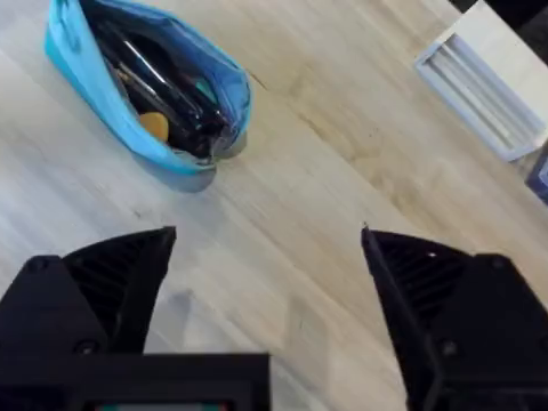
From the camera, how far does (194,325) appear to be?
0.42 meters

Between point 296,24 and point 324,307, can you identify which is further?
point 296,24

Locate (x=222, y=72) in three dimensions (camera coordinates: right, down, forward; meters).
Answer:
(-0.050, -0.127, 0.395)

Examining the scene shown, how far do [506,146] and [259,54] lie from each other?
34.3 cm

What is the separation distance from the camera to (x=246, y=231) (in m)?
0.45

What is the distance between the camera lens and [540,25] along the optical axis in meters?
2.07

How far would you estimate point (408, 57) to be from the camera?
564 mm

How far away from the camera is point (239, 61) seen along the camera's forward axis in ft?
1.63

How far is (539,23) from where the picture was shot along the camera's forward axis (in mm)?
2066

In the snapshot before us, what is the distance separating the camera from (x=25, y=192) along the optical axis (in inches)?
15.84

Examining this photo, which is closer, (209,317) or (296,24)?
(209,317)

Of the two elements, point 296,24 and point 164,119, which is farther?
point 296,24

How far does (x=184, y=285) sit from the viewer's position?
1.383 feet

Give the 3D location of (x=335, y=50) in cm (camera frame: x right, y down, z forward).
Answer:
(7.8, -19.9, 53.5)

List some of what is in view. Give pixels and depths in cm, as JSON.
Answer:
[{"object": "open bag", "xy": [151, 91], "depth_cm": 42.0}]

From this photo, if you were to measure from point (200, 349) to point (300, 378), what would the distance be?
10.7cm

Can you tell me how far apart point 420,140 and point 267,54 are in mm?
222

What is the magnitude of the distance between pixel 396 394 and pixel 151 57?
0.44 m
